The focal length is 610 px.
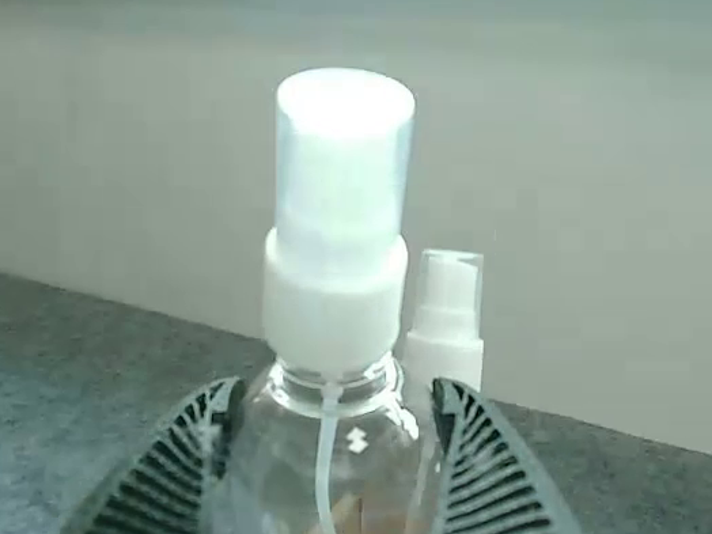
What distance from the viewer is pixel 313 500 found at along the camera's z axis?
103mm

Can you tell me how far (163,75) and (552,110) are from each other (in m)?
0.255

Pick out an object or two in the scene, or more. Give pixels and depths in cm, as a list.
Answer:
- capped bottle (340, 207): 8.3 cm

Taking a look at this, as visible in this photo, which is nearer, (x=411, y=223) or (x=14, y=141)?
(x=411, y=223)

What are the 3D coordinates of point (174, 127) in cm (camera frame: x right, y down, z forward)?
(-12.5, -9.7, 42.5)

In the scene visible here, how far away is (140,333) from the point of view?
1.436 feet

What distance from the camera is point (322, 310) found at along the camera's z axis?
0.090 meters

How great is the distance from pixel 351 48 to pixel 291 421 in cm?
29.4

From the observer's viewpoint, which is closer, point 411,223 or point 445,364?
point 445,364

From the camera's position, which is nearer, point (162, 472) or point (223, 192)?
point (162, 472)

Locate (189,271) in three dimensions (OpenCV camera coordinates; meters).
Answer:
(-0.124, 0.003, 0.456)

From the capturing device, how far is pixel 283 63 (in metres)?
0.377

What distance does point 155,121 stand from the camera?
1.412ft

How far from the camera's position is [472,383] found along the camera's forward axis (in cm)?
16.6

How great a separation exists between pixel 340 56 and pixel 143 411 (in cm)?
23.3

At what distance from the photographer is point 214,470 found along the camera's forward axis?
100mm

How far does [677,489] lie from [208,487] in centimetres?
28.5

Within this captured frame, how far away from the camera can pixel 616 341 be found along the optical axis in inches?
13.31
